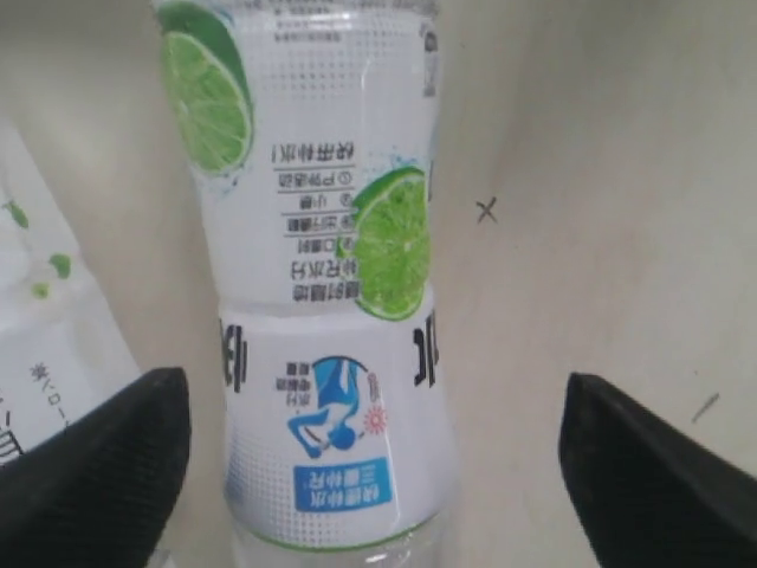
### how far is it the bottle located at (303, 101) to the label located at (343, 456)
No need to be exact.
The distance separating the bottle located at (303, 101) and the label located at (343, 456) is roughly 3 inches.

### Set the gripper width for the label located at (343, 456): how wide is it? No need to be exact.
Edge to edge, the label located at (343, 456) spans 2 inches.

### Give me the depth of the bottle located at (303, 101). No need to be exact.
The range from the camera to the bottle located at (303, 101) is 5 inches.

